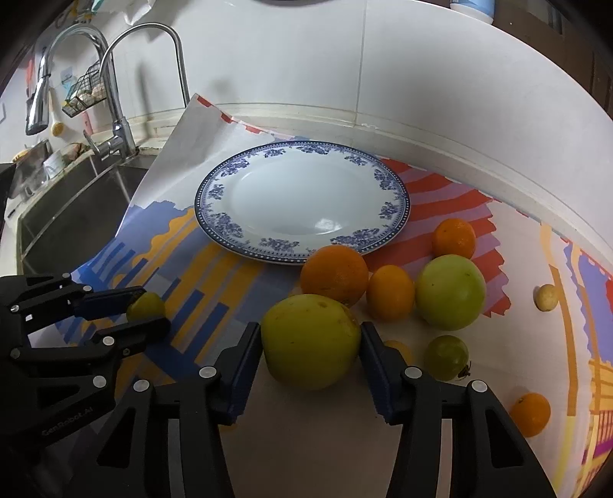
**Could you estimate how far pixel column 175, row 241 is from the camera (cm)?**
18.9

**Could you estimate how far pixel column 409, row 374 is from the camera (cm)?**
7.2

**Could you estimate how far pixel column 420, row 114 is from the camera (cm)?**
23.2

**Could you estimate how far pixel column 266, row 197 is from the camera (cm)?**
22.8

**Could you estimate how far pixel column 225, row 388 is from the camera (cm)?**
6.8

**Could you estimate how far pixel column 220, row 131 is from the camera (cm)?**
30.3

